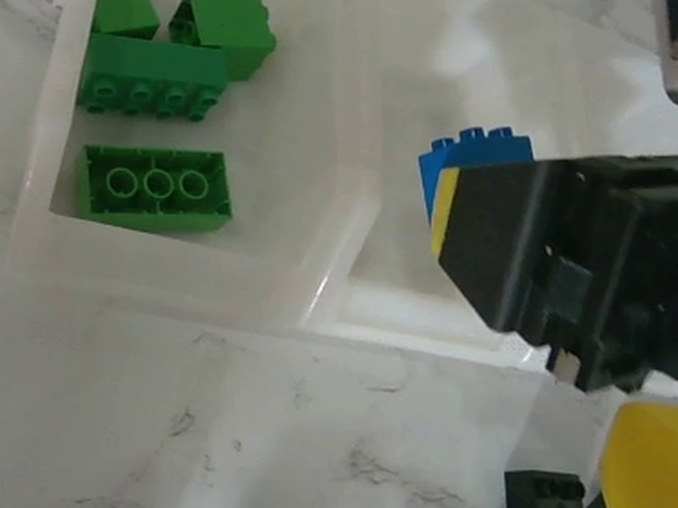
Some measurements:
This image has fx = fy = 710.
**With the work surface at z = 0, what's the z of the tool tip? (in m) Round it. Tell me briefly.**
I'd estimate 0.20 meters.

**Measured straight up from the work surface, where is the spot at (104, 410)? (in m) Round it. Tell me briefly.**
It's 0.00 meters up.

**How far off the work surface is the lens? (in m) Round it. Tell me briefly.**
The camera is at 0.29 meters.

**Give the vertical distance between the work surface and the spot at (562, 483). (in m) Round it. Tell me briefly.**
It's 0.02 meters up.

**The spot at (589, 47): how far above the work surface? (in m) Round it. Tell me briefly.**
It's 0.08 meters up.

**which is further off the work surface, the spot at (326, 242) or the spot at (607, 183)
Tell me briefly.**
The spot at (607, 183) is higher.

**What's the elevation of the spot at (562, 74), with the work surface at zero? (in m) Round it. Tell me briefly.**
It's 0.08 meters up.

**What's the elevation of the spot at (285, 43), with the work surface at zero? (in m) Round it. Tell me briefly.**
It's 0.03 meters up.

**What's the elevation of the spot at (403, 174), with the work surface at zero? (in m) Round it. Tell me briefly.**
It's 0.00 meters up.

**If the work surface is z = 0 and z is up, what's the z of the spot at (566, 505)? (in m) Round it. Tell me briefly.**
It's 0.02 meters up.

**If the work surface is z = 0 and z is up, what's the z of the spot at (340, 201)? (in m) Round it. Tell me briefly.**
Its height is 0.08 meters.

